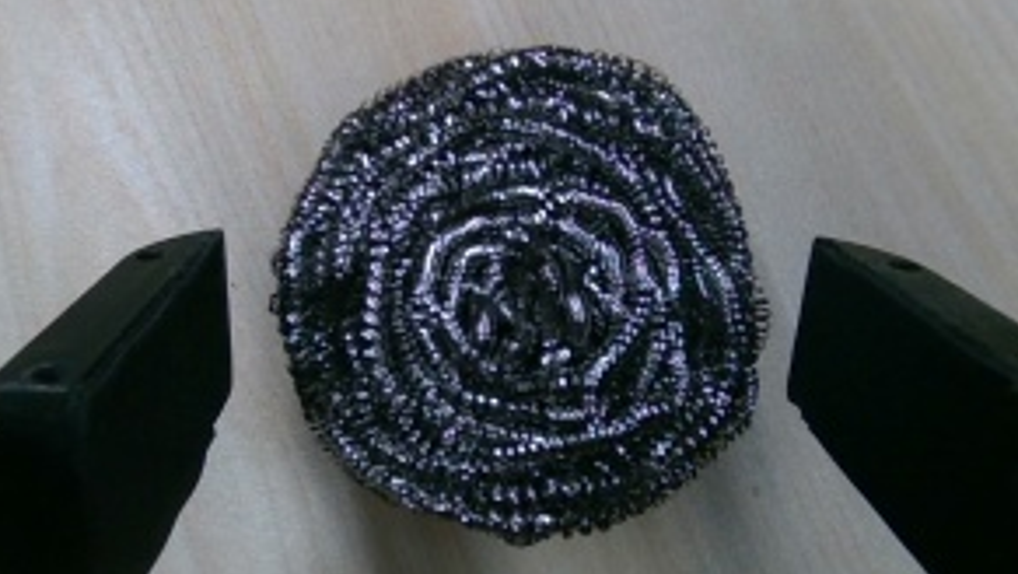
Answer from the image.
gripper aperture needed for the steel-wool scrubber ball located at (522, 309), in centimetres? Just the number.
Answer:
5.3
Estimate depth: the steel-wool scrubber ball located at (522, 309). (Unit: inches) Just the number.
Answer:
3.2
